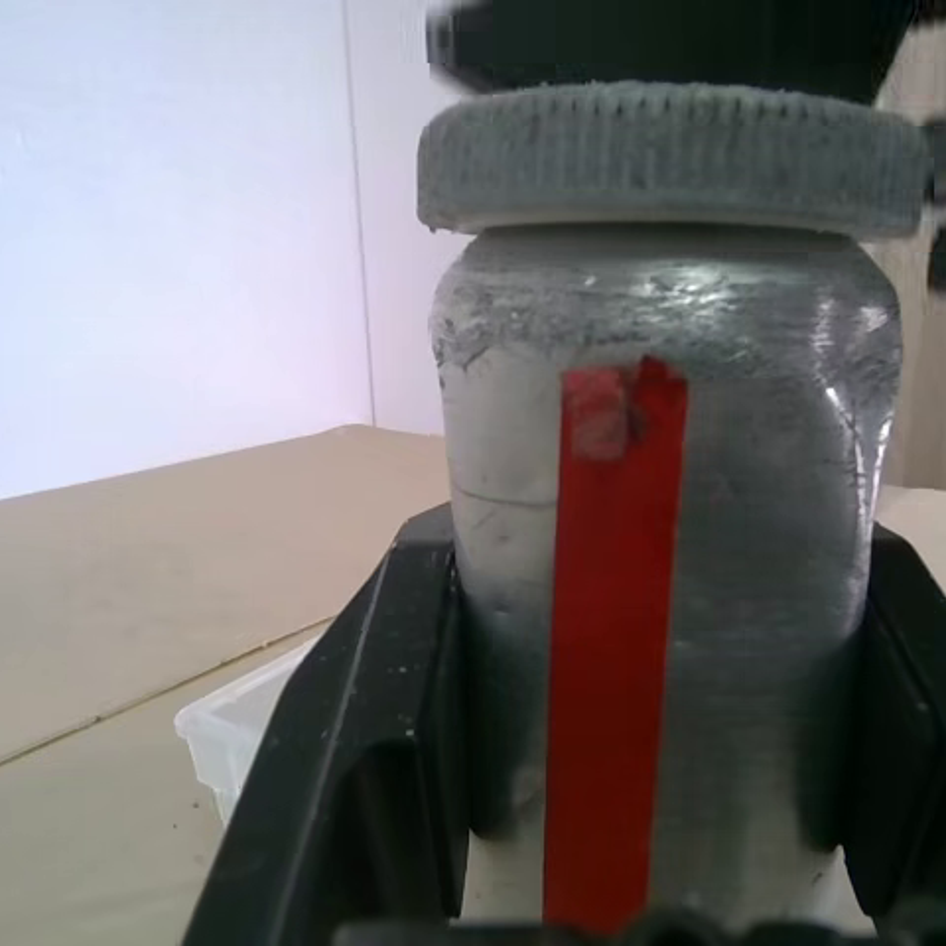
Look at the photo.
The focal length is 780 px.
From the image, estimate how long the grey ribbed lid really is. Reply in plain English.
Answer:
The object referred to as the grey ribbed lid is roughly 42mm long.
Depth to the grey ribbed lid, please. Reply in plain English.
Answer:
The scene depth at the grey ribbed lid is 57mm.
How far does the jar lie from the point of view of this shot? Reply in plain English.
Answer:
From where the picture was taken, the jar is about 62mm away.
